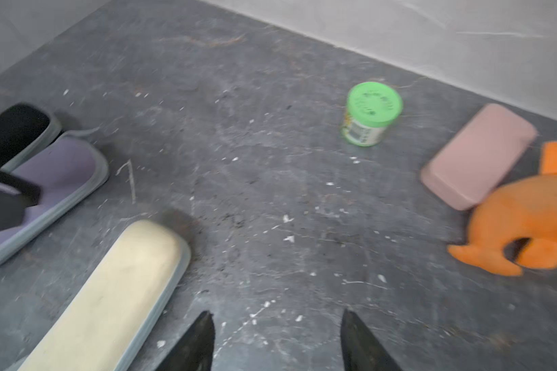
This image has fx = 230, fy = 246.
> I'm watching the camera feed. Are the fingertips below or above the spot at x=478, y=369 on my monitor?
above
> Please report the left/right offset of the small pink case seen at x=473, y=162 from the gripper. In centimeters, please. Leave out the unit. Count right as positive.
24.0
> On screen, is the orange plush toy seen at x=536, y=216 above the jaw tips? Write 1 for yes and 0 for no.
1
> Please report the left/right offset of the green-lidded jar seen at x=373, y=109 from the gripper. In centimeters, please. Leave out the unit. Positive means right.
11.7
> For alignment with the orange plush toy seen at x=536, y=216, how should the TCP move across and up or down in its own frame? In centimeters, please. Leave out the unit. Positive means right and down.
25.8, 3.8
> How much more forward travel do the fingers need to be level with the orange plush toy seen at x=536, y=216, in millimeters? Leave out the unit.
136
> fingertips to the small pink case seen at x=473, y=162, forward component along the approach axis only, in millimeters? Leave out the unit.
211
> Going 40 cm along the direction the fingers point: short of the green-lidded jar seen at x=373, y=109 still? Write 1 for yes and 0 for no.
0
